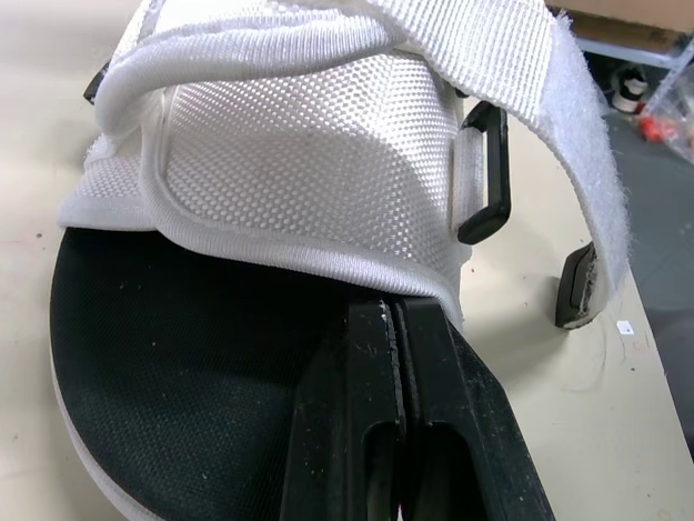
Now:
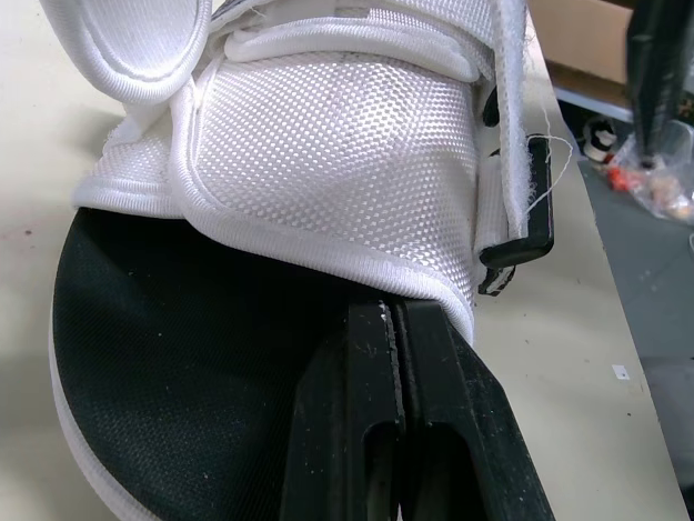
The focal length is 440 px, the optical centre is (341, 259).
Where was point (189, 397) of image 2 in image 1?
moved
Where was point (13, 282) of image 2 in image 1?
[29, 282]
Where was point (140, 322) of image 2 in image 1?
moved
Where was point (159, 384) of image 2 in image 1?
moved
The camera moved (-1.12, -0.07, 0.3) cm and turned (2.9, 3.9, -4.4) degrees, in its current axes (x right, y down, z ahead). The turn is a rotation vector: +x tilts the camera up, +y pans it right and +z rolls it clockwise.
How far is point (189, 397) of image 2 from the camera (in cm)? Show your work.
Match in image 1: it moved, so can't triangulate
Estimated depth ≈ 8.4 cm
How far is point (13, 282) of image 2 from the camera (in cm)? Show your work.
Match in image 1: (29, 282)
Lens distortion: small
With the camera's turn undone = (29, 282) rotated by (-2.9, -3.9, 4.4) degrees = (-21, 280)
Disparity in x = -21 - 13 = -34 px
Pixels from centre = -21 - 341 = -362 px
Depth = (focal length · move right - pixels from centre · move ahead) / disparity = (440 · (-1.12) - (-362) · 0.3) / (-34) = (-492.8 - (-108.6)) / (-34) = -384.2 / (-34) = 11.3 cm
